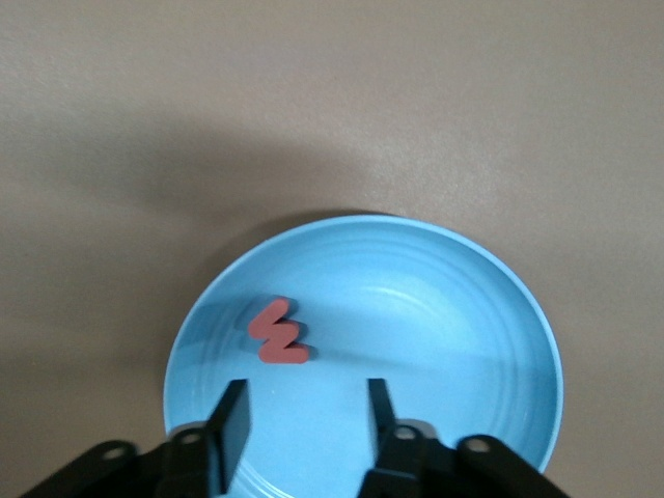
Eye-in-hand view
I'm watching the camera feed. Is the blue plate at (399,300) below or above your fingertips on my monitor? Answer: above
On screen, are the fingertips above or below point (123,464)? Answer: above
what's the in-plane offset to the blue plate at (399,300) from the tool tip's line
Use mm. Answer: 45mm to the right, then 29mm up
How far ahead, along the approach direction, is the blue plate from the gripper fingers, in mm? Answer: about 48mm
